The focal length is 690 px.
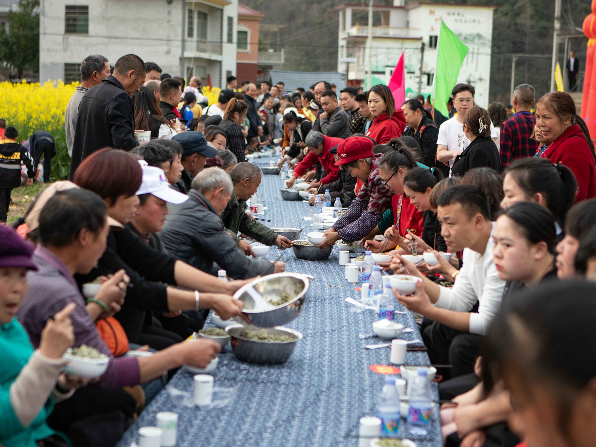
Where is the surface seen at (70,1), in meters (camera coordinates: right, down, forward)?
(-12.08, -11.81, 36.69)

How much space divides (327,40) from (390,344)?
67888 millimetres

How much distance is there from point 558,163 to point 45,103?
1333 cm

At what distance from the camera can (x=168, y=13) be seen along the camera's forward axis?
3677 cm

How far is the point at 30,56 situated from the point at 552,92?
48.6 meters

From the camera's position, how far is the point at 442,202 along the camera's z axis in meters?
3.42

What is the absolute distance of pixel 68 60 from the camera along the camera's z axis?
3704 cm

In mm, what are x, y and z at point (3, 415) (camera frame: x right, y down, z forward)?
(-843, 550, 1967)

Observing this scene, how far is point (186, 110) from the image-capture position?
10.7 metres

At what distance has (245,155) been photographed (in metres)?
12.2

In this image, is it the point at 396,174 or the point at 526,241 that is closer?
the point at 526,241

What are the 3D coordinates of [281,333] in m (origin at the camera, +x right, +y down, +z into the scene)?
(-0.07, 0.48, 3.02)

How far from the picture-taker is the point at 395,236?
190 inches

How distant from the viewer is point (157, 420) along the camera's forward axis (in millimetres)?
2111

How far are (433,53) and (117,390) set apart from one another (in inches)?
2194

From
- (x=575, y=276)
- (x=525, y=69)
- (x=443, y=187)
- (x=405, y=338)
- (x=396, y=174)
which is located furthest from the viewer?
(x=525, y=69)

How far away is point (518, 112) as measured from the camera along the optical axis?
641 centimetres

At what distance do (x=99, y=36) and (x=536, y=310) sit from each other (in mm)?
39029

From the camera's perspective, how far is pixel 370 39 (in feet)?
108

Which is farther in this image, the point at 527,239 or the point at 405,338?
the point at 405,338

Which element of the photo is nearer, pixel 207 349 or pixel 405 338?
pixel 207 349

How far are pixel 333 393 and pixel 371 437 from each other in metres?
0.44

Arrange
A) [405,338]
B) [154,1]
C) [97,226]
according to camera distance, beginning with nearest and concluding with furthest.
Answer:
[97,226], [405,338], [154,1]
